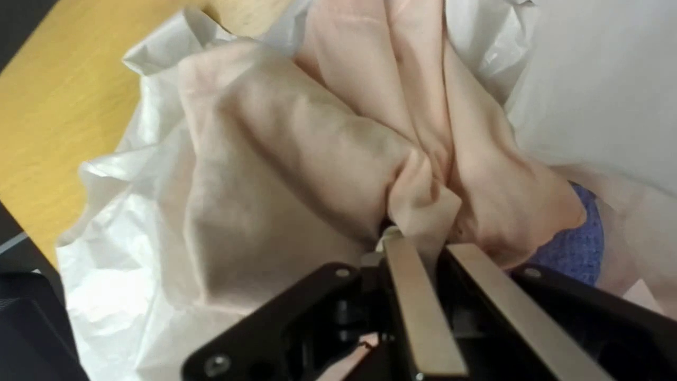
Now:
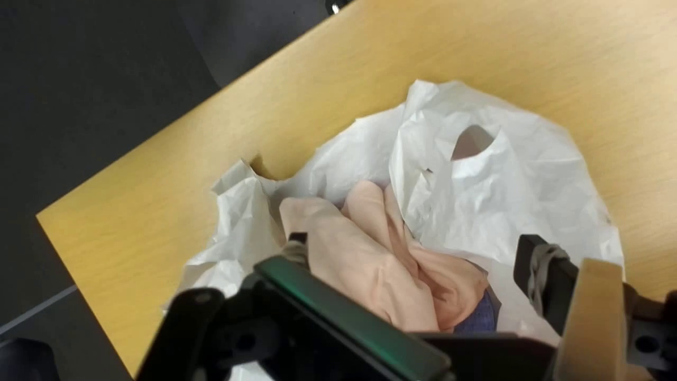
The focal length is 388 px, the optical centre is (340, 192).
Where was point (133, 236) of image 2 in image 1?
[61, 169]
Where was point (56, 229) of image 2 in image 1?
out of view
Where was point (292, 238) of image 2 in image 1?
on the gripper
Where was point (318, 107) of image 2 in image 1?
out of view
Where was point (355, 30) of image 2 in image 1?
out of view
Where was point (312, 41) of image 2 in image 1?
out of view
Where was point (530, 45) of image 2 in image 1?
out of view
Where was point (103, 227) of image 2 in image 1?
[25, 156]
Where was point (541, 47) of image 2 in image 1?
out of view
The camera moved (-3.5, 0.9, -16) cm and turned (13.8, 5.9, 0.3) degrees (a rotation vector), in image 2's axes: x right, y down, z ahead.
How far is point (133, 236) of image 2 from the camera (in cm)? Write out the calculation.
Match in image 1: (61, 169)
Lens distortion: small
Without the rotation = (61, 169) rotated by (-13.8, -5.9, -0.3) degrees = (-10, 267)
Disparity in x = -10 - 133 = -143 px
Pixels from centre = -10 - 340 = -350 px
Depth = (focal length * move right - pixels from centre * move ahead) / disparity = (388 * (-3.5) - (-350) * (-16)) / (-143) = (-1358 - 5600) / (-143) = -6958 / (-143) = 48.7 cm
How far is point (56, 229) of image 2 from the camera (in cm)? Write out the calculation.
Match in image 1: out of view, so can't triangulate
Depth ~ 51.9 cm
